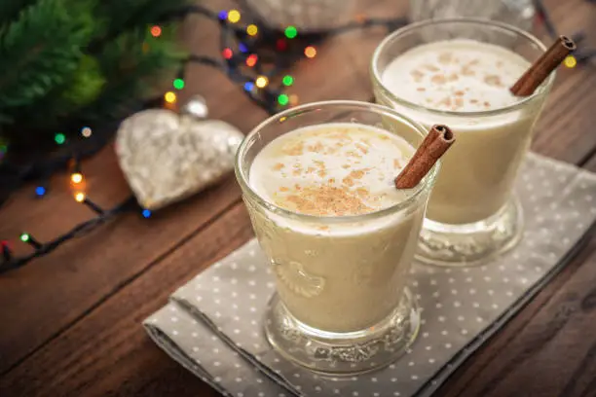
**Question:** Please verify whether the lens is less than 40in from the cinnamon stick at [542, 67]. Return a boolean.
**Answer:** True

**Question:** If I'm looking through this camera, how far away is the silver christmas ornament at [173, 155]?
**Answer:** 23.8in.

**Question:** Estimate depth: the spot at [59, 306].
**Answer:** 21.5in.

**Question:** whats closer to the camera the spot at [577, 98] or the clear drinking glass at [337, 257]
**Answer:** The clear drinking glass at [337, 257].

